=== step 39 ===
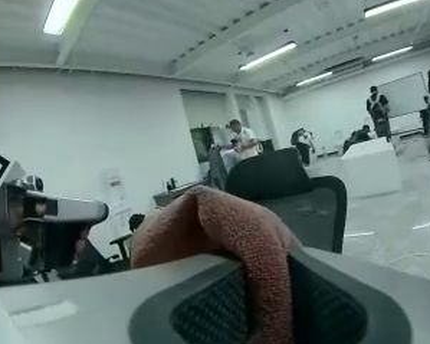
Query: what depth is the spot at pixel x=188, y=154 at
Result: about 14.3 feet
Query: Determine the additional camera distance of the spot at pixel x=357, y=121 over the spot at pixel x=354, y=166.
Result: about 5.4 feet
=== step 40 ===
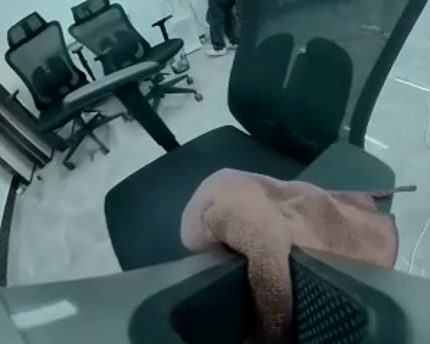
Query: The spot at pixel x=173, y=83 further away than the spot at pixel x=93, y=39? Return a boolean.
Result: true
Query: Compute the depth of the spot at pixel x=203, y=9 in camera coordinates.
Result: about 8.3 feet
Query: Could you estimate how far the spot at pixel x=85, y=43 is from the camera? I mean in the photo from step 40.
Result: about 5.6 feet
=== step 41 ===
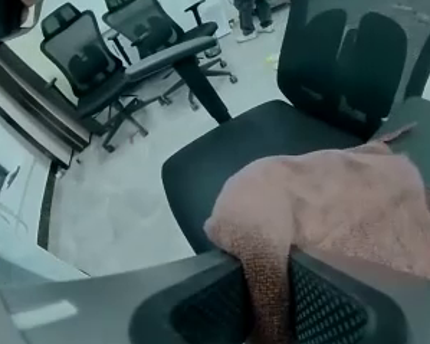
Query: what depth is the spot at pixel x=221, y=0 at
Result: about 8.1 feet
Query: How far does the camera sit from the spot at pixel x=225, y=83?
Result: about 6.3 feet
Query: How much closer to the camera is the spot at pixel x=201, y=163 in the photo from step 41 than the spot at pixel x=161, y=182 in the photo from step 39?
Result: 10.6 feet
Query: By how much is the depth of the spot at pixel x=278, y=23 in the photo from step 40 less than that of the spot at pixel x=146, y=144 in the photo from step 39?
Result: 10.9 feet
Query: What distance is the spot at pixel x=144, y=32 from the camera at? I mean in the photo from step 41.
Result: about 6.0 feet
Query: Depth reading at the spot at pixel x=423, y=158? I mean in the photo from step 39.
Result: about 9.2 feet
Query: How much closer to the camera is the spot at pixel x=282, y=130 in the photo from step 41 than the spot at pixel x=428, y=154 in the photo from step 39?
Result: 7.6 feet
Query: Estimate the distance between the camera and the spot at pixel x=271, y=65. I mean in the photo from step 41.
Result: about 5.9 feet
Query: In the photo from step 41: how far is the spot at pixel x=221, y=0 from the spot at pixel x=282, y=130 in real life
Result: about 9.5 feet
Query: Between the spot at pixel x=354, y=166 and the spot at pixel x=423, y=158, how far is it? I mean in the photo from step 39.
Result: about 6.0 feet
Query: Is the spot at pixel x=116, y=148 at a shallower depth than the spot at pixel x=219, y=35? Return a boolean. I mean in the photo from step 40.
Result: true
